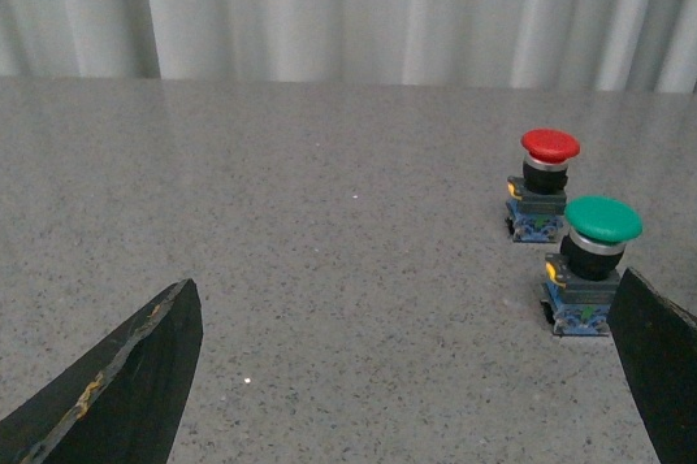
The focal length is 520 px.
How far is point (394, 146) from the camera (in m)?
0.513
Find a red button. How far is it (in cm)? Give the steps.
Position in the image: (549, 146)
Edge pixels: (524, 146), (579, 146)
Span in pixels = 579 - 524 = 55 px
True span ~ 3.5 cm
Depth = focal length * true span / span in pixels = 520 * 3.5 / 55 = 33.1 cm
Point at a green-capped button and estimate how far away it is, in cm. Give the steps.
Position in the image: (604, 220)
Edge pixels: (567, 219), (640, 219)
Span in pixels = 640 - 567 = 73 px
True span ~ 3.5 cm
Depth = focal length * true span / span in pixels = 520 * 3.5 / 73 = 24.9 cm
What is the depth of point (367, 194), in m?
0.432
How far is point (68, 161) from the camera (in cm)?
47.8
